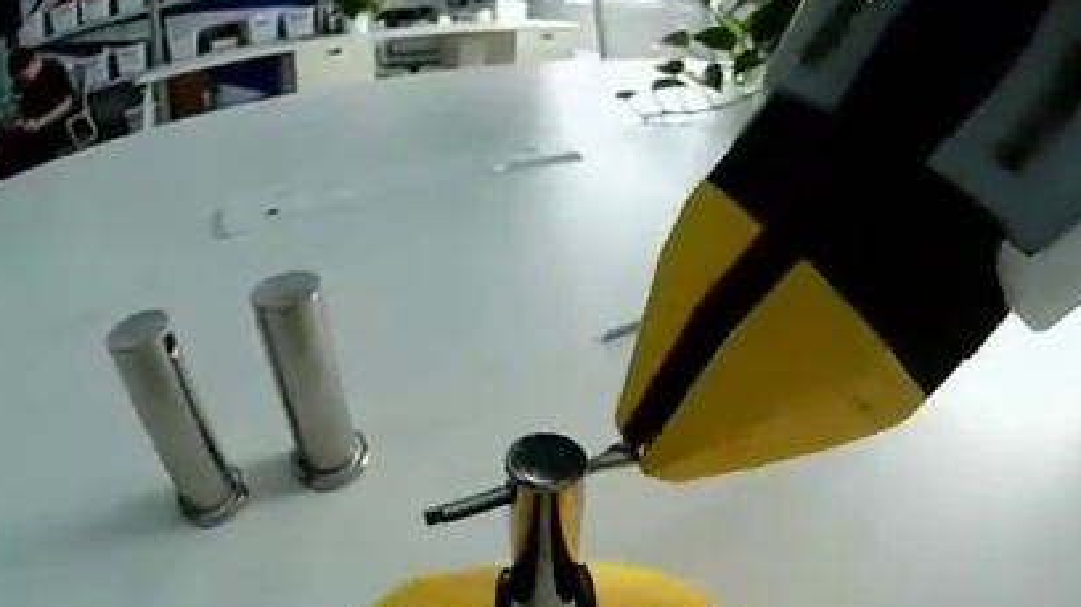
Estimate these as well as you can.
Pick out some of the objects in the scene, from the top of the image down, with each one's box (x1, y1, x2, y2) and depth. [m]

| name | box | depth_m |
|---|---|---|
| white storage bin | [281, 8, 315, 40] | 4.163 |
| white storage bin | [244, 11, 281, 45] | 4.029 |
| white storage bin | [167, 29, 199, 64] | 3.732 |
| white storage bin | [114, 42, 148, 77] | 3.503 |

